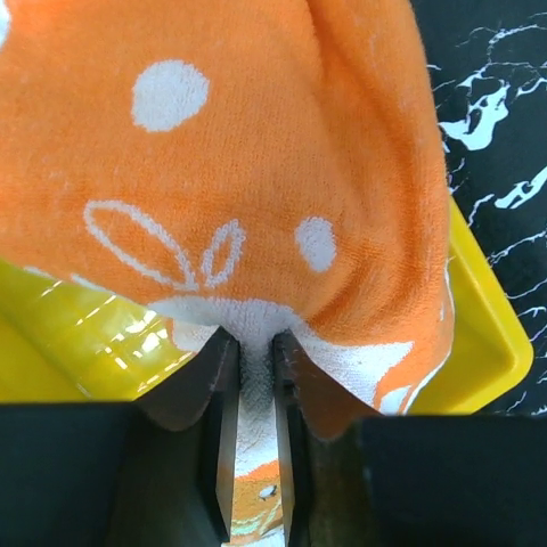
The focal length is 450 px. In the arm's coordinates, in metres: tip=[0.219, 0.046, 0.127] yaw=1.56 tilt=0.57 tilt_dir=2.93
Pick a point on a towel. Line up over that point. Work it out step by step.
Towel: pixel (218, 162)
Spot straight below the gripper: (258, 335)
Error right in the image ≈ -0.013 m
Error up in the image ≈ 0.056 m
Image right, in the arm's axes = (cos(yaw), sin(yaw)) = (cos(1.56), sin(1.56)) = (0.011, 1.000)
Image up, in the arm's axes = (-sin(yaw), cos(yaw)) = (-1.000, 0.011)
Move = error right * image right + error up * image up = -0.013 * (0.011, 1.000) + 0.056 * (-1.000, 0.011) = (-0.056, -0.012) m
New position = tip + move = (0.219, 0.046) + (-0.056, -0.012) = (0.163, 0.034) m
Length of the move = sqrt((-0.056)^2 + (-0.012)^2) = 0.057 m
Lined up before the move (within 0.02 m)? 0.057 >= 0.02, so no
